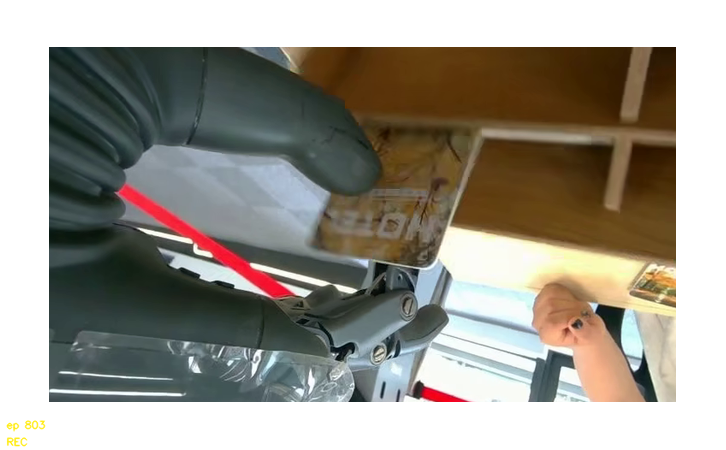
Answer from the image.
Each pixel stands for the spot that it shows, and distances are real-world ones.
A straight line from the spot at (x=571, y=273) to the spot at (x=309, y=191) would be 211.7 centimetres long.
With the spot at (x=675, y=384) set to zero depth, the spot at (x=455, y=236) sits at -16.1 centimetres.
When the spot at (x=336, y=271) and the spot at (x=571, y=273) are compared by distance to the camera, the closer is the spot at (x=571, y=273).
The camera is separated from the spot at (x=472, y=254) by 46.0 centimetres.
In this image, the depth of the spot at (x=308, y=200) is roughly 255.4 centimetres.
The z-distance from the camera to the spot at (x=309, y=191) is 241.8 centimetres.
